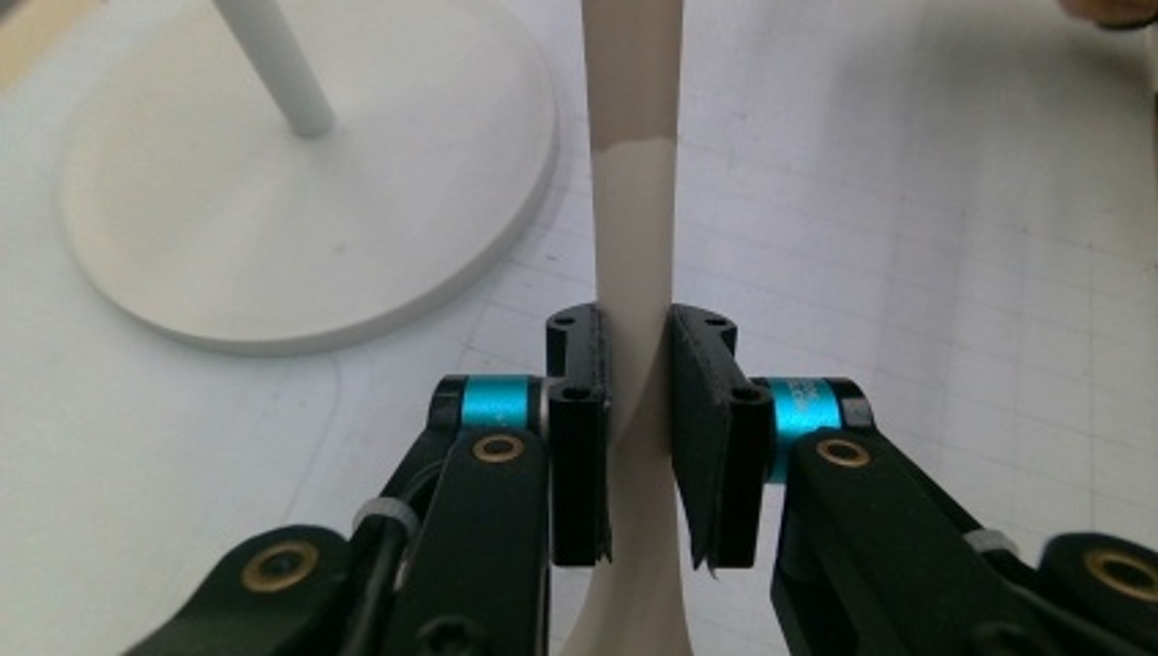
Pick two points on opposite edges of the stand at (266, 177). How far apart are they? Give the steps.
True size: about 20.1 cm
Opposite edges: (64, 177), (547, 177)
Size in pixels = 547 - 64 = 483 px
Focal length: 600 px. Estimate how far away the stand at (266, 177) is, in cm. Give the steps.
Distance = focal length * true size / size in pixels = 600 * 20.1 / 483 = 25.0 cm
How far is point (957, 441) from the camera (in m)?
0.200
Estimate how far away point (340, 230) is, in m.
0.230
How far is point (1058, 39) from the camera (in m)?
0.279
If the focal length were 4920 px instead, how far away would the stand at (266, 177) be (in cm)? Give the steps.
Distance = focal length * true size / size in pixels = 4920 * 20.1 / 483 = 204.7 cm
